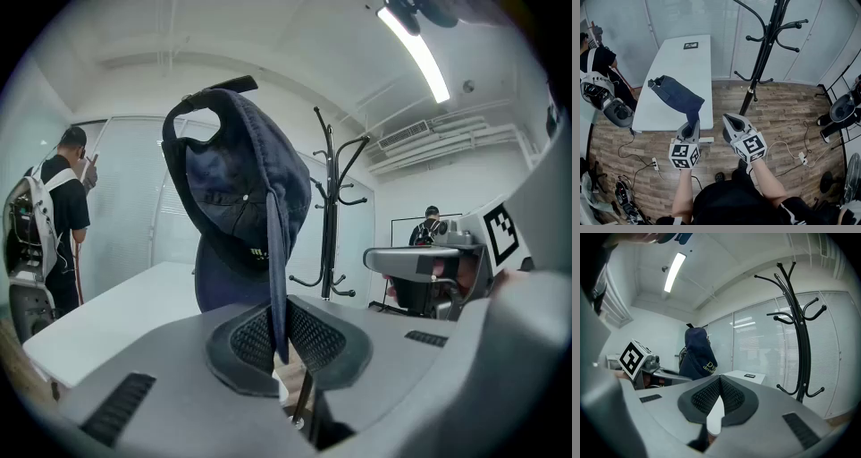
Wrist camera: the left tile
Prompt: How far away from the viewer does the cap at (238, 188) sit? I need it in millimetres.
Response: 128 millimetres

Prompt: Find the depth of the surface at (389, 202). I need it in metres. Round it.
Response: 2.20 metres

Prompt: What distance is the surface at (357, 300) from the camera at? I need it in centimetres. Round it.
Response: 215 centimetres

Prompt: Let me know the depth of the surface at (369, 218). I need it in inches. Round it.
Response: 90 inches

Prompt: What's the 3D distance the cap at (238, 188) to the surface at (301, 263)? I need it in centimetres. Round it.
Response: 156 centimetres

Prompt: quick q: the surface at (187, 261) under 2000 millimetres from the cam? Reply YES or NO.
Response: YES

